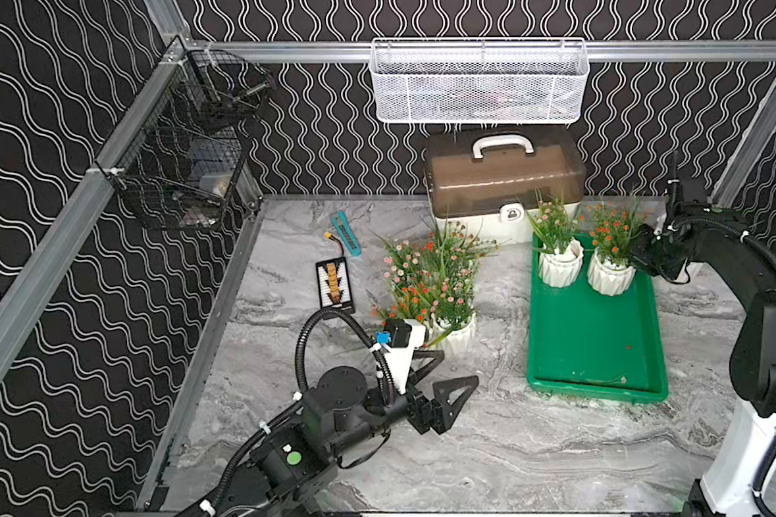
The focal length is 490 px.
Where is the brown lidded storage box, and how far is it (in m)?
(489, 179), 0.968 m
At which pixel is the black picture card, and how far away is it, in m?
(337, 298), 1.022 m
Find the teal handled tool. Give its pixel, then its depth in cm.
(353, 243), 112.9 cm
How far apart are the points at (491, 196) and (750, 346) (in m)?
0.622
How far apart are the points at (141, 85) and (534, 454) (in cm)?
92.6
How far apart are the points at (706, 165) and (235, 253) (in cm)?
115.7
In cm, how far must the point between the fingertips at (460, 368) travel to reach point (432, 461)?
22.8
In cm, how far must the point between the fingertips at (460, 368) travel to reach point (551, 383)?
22.8
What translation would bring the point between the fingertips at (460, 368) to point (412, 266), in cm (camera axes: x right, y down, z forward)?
-9.0, -14.2, 19.6
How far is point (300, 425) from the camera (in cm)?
61.4
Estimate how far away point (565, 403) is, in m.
0.899
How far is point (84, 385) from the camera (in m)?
0.707
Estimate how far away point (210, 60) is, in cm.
93.5
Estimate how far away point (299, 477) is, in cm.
55.2
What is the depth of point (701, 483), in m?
0.681
